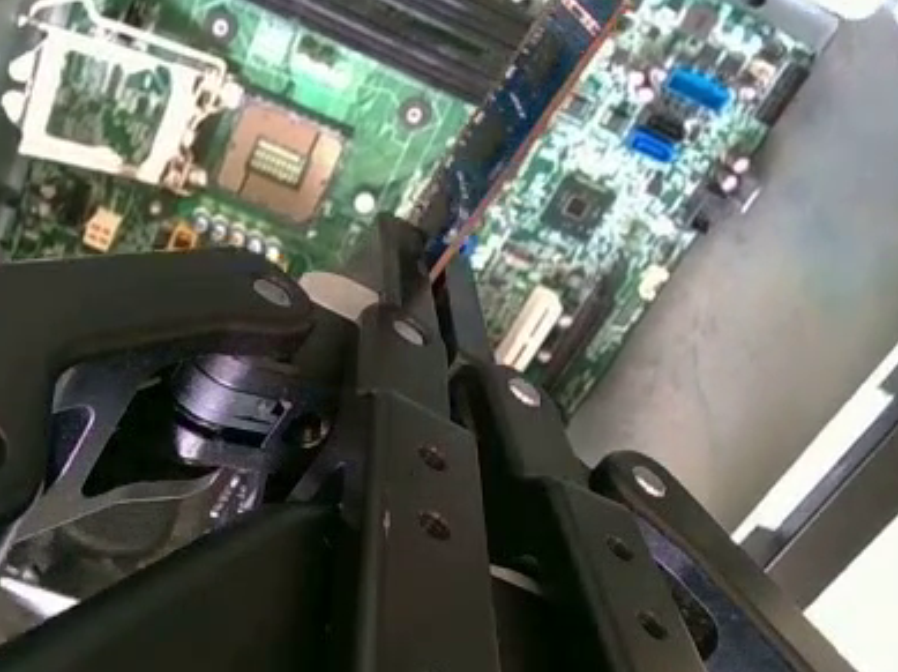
Tell me if the processor chip at pixel <280, 158> would slide into a 3 inches opening without touching the sides. Answer yes or no. -> Yes
depth from camera for the processor chip at pixel <280, 158>
(Unit: inches) Round it. -> 13 inches
